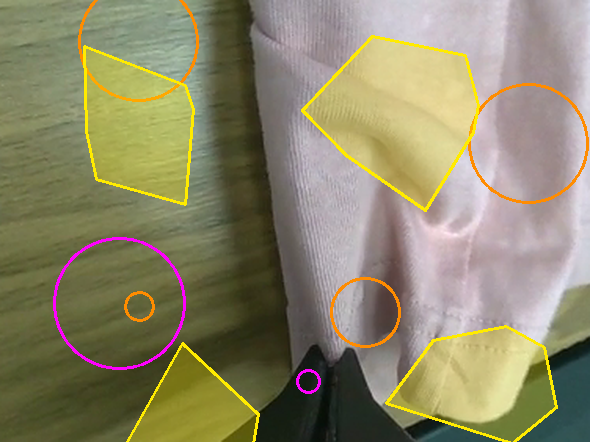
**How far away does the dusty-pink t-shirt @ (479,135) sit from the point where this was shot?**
5.9 inches

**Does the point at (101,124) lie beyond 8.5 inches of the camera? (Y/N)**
N

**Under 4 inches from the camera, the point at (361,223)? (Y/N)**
N

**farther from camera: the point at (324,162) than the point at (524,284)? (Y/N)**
N

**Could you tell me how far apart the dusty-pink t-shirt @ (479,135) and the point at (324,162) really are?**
1.8 inches

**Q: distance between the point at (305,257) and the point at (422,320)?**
1.4 inches

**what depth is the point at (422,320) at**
5.9 inches

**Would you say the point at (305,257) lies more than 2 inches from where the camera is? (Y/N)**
Y

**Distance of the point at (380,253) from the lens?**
5.9 inches

